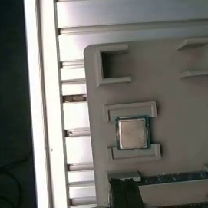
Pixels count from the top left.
Q: Please report the distance between the lens and the grey holder tray at (179,85).
a: 0.351 meters b: 0.115 meters c: 0.201 meters d: 0.612 meters
A: a
Q: Say the depth of the cpu at (132,132).
a: 0.163 meters b: 0.340 meters
A: b
Q: Where along the depth axis is the point at (124,124), counting from the camera?
a: 0.339 meters b: 0.943 meters c: 1.574 meters d: 0.565 meters
A: a
Q: Next, the distance between the grey holder tray at (179,85) and the cpu at (132,132).
a: 0.077 meters b: 0.142 meters
A: a
